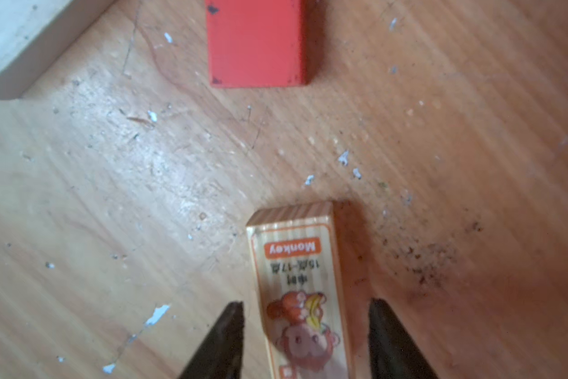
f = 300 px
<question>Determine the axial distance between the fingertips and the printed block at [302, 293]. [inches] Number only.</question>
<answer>0.3</answer>
